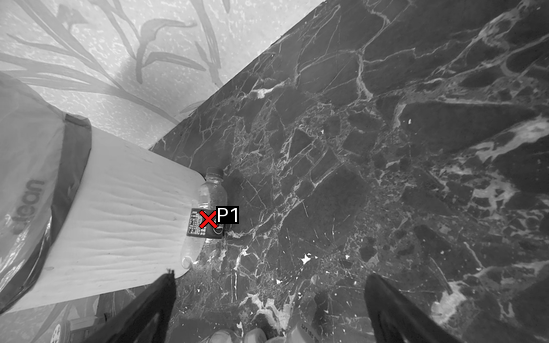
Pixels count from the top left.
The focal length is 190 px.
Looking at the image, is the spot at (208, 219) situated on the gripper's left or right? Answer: left
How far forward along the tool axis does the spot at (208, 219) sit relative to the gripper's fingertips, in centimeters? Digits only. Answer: 18.3
